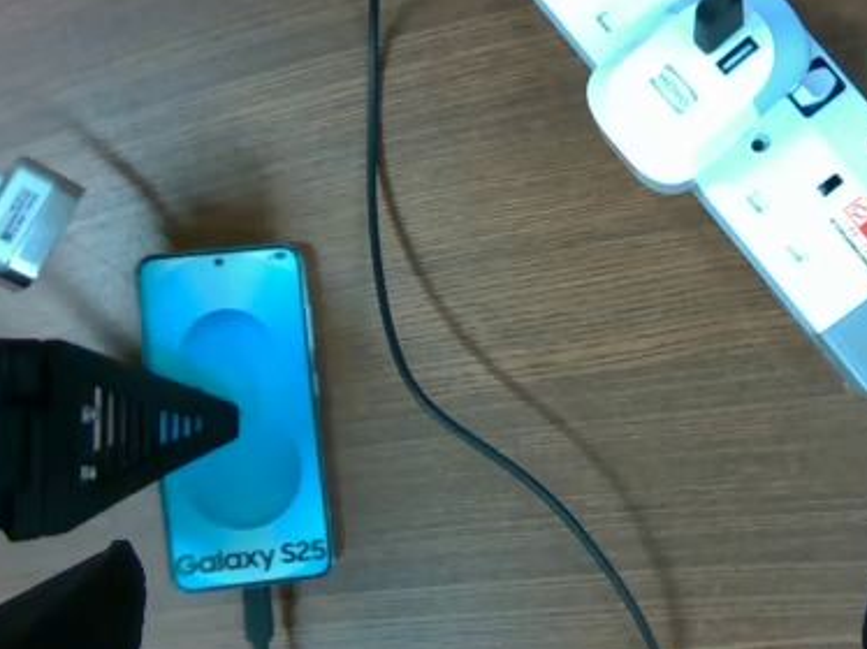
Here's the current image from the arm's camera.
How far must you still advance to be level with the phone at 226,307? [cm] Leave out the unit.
21.9

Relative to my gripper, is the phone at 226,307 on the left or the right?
left

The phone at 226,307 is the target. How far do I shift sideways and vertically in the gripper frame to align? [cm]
12.0 to the left, 5.8 down

